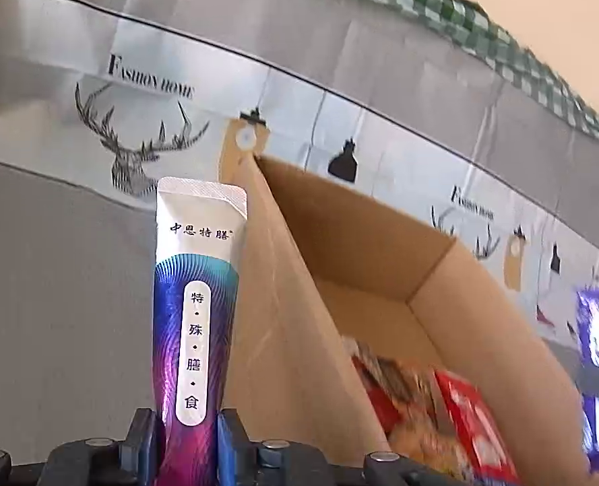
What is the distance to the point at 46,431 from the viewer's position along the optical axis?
0.817 ft

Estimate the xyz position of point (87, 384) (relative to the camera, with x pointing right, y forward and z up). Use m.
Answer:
(-0.137, 0.297, -0.092)

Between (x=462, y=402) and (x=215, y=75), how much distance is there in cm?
51.9

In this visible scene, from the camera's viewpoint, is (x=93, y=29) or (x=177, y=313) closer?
(x=177, y=313)

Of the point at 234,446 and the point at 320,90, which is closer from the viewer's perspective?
the point at 234,446

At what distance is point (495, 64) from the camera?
864 mm

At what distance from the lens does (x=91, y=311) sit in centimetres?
35.4

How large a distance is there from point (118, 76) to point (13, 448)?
510 millimetres

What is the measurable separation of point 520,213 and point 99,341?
0.908 m

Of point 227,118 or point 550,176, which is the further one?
point 550,176

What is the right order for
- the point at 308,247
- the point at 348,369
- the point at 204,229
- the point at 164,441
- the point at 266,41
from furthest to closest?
the point at 266,41 → the point at 308,247 → the point at 348,369 → the point at 204,229 → the point at 164,441

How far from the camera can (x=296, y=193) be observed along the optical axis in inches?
18.63

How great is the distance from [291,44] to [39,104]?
361mm

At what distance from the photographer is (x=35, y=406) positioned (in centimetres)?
25.9

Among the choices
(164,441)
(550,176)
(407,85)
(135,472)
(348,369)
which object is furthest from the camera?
(550,176)

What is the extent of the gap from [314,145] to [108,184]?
1.112 feet

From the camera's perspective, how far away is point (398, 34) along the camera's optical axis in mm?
765

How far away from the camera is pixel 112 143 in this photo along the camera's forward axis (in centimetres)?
61.3

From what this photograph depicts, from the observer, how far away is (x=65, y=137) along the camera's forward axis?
55.9 centimetres

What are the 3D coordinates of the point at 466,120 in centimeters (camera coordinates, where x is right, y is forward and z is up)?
(31.4, 87.2, 22.6)

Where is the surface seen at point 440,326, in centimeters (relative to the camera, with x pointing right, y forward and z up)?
(16.2, 55.0, -9.0)

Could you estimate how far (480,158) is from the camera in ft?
2.975

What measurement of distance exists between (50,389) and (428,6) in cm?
78.6
